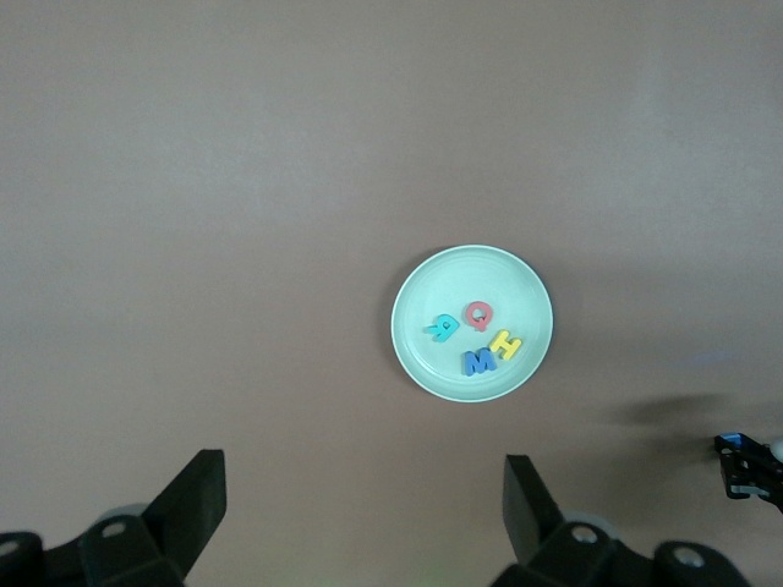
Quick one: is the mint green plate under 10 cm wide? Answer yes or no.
no
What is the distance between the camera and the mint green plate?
59.3 cm
